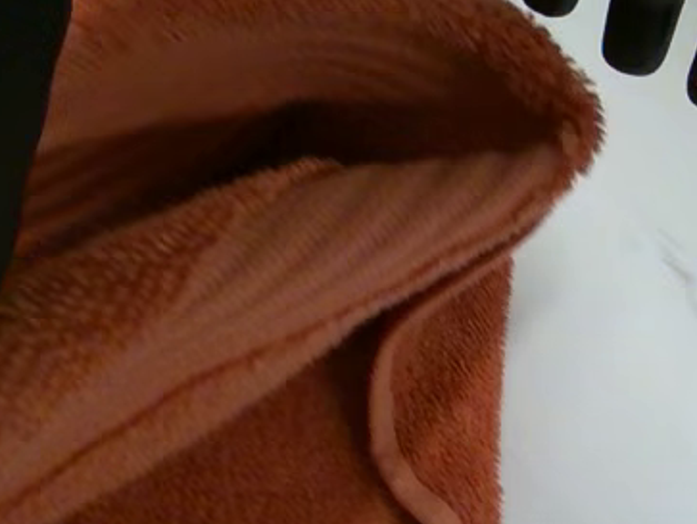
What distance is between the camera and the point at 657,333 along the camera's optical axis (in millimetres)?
294

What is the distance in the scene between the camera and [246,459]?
17.4 cm

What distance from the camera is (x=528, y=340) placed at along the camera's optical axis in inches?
9.96

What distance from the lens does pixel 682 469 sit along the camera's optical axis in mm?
254

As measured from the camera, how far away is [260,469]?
17.5 centimetres

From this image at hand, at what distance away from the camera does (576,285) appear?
11.19 inches

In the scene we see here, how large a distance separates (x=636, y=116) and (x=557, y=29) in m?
0.064

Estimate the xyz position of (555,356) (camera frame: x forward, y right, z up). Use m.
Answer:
(0.255, 0.071, -0.032)

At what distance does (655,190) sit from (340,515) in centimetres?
25.7

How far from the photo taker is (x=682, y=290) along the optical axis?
0.320 m

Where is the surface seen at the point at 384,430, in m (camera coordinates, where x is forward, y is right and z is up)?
(0.192, 0.009, -0.043)

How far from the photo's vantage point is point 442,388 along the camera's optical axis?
0.671 feet

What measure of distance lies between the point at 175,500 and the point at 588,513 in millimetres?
127

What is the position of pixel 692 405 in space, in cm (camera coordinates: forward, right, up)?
(27.7, 13.1, -5.5)

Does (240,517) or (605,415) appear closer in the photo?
(240,517)

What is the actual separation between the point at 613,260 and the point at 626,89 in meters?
0.150

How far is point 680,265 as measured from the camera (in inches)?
13.09

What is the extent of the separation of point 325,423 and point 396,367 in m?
0.027

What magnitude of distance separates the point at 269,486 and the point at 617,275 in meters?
0.186
